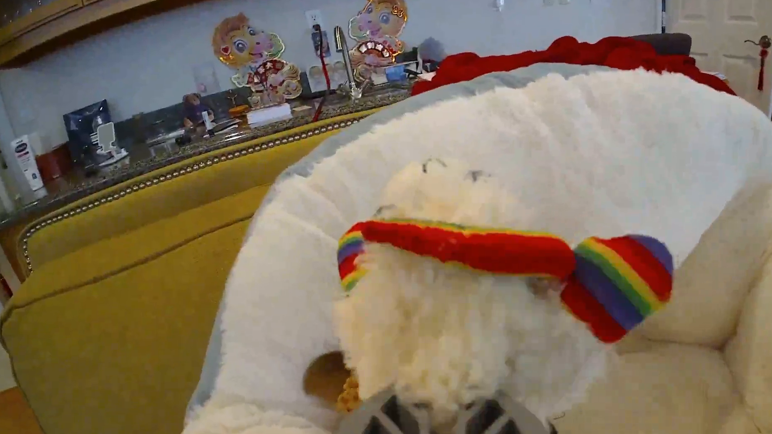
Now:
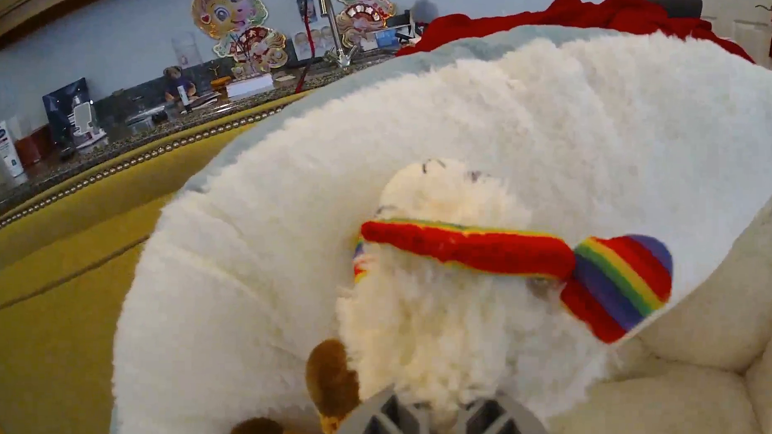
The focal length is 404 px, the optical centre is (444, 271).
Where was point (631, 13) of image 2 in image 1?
[623, 51]
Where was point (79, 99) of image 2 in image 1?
[101, 119]
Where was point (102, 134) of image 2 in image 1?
[124, 153]
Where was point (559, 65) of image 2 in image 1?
[565, 94]
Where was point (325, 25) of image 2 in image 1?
[339, 60]
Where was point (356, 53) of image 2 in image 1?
[367, 87]
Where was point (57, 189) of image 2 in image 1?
[100, 196]
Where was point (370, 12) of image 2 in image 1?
[380, 48]
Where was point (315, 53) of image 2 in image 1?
[330, 86]
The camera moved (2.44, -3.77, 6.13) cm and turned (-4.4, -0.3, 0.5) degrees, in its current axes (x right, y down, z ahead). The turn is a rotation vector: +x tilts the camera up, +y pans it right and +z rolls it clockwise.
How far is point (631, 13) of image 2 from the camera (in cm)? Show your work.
Match in image 1: (623, 51)
Lens distortion: too large to triangulate
Estimated depth ≈ 67.0 cm
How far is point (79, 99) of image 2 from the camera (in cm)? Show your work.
Match in image 1: (101, 119)
Lens distortion: too large to triangulate
Estimated depth ≈ 121.4 cm
